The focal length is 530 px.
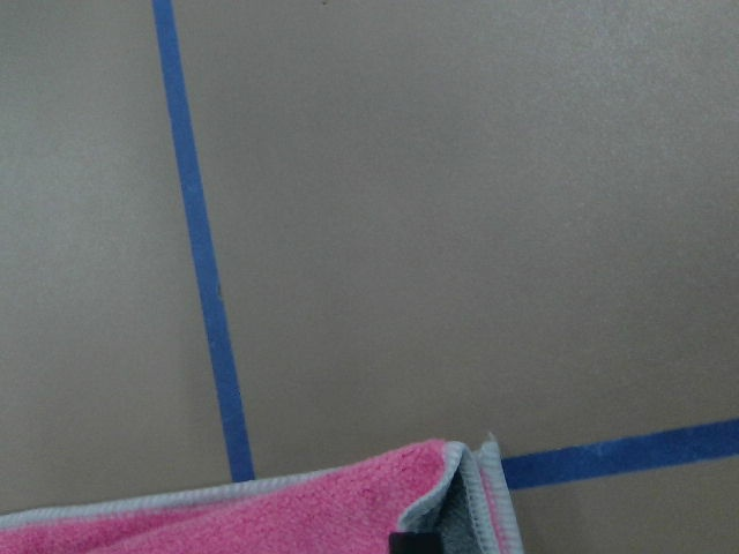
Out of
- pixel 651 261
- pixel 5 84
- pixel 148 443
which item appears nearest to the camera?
pixel 651 261

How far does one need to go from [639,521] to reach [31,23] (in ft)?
1.120

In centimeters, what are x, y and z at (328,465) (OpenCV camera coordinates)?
(-1.5, 6.9, 19.2)

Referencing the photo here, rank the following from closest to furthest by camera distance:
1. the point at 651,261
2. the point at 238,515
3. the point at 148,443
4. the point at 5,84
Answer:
the point at 651,261 → the point at 238,515 → the point at 148,443 → the point at 5,84

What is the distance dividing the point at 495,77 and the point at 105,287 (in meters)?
0.183

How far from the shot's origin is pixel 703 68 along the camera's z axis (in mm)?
170

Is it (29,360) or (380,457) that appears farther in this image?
(29,360)

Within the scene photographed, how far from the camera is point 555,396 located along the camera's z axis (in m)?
0.171

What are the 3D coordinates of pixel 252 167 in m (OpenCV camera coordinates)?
(-0.048, -0.044, 0.217)

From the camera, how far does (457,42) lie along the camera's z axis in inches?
7.73

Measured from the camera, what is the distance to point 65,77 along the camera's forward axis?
25.6cm

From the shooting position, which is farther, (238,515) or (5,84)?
(5,84)

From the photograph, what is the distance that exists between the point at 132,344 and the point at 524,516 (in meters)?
0.167

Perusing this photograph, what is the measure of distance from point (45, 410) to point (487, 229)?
0.206 m

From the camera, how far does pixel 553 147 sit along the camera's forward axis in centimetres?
18.1

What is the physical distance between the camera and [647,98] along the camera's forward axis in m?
0.174

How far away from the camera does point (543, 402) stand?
0.564 ft

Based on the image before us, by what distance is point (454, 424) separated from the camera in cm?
18.0

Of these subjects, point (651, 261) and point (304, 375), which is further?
point (304, 375)

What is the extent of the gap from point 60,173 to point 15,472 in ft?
0.451

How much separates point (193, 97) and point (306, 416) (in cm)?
14.4

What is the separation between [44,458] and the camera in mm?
233

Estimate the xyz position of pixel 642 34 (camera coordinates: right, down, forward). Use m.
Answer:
(0.091, -0.080, 0.177)
